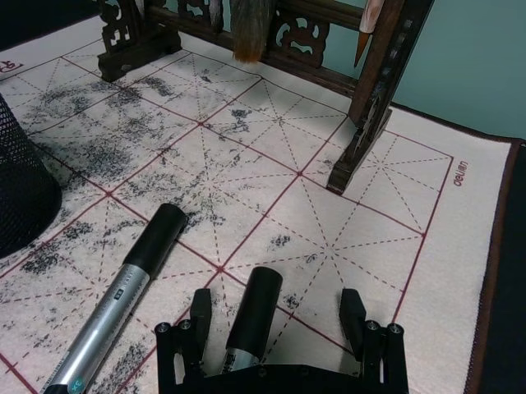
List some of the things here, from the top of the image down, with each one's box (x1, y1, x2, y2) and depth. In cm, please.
1. dark wooden brush stand: [98, 0, 433, 194], 23.3 cm
2. brown calligraphy brush: [354, 0, 384, 67], 19.8 cm
3. black mesh pen holder: [0, 94, 62, 258], 19.3 cm
4. silver black marker: [40, 204, 187, 394], 18.0 cm
5. silver black marker: [221, 267, 283, 373], 15.6 cm

